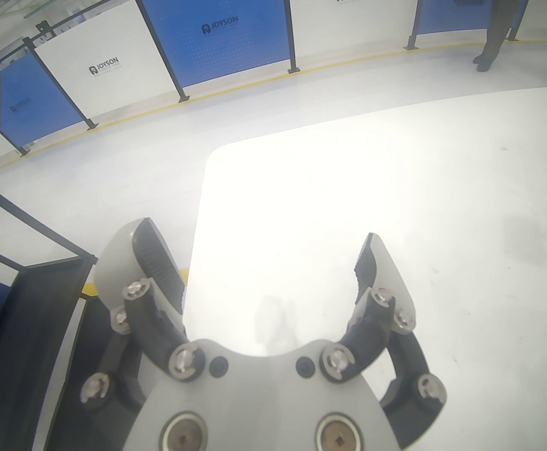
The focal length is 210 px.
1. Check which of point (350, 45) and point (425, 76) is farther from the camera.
Point (350, 45).
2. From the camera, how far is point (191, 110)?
2.4 m.
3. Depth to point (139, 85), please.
2.5 m.
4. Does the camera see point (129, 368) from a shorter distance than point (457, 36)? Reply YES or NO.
YES.
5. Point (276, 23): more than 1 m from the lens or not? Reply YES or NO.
YES.
